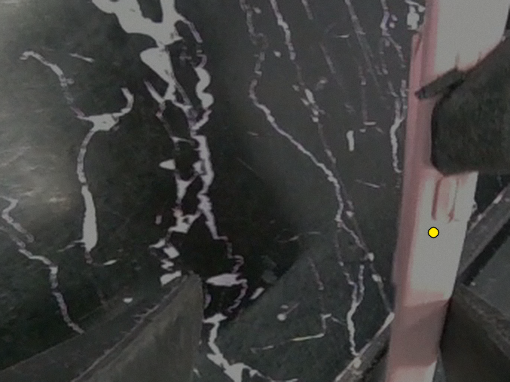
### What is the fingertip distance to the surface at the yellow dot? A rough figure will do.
About 0.04 metres from the surface at the yellow dot.

